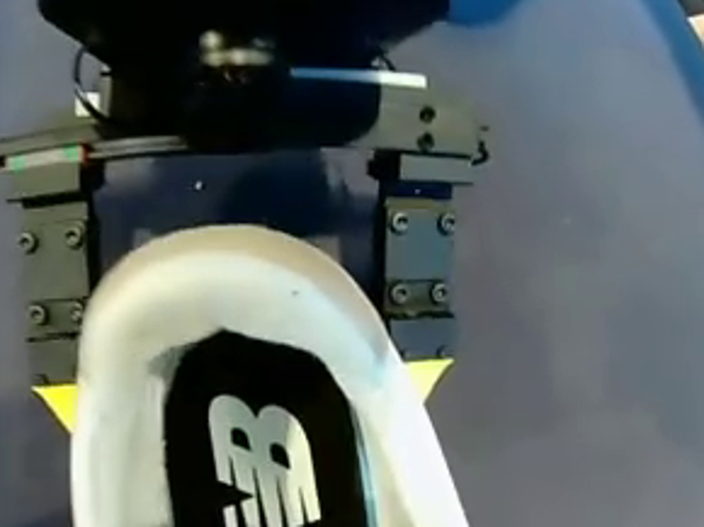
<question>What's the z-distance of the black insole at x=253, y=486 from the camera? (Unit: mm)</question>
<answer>about 131 millimetres</answer>
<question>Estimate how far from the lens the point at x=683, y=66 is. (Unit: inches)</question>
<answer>about 12.5 inches</answer>
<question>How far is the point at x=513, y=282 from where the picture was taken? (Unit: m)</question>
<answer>about 0.218 metres</answer>
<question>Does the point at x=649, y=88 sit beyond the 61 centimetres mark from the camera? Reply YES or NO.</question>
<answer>NO</answer>
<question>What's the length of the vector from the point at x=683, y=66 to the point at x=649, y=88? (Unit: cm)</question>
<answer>about 7.0 centimetres</answer>
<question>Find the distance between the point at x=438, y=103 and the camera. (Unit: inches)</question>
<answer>about 5.0 inches</answer>
